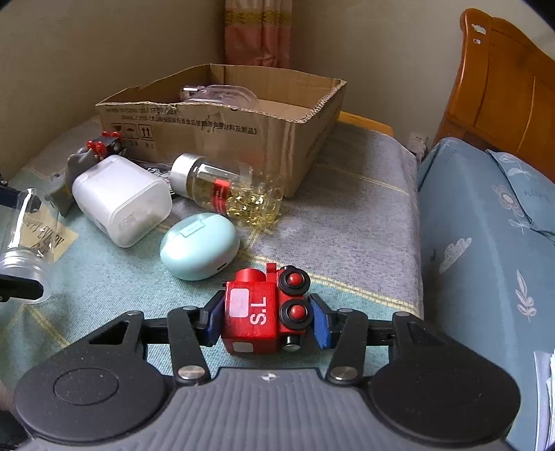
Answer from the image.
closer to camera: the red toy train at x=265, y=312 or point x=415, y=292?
The red toy train at x=265, y=312

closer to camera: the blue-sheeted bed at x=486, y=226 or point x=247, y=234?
Point x=247, y=234

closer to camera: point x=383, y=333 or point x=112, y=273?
Point x=383, y=333

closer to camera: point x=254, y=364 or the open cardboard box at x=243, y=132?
Point x=254, y=364

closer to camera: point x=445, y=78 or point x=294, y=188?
Point x=294, y=188

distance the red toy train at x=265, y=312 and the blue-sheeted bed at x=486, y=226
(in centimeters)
58.2 cm

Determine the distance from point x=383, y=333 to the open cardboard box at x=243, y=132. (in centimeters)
17.8 cm

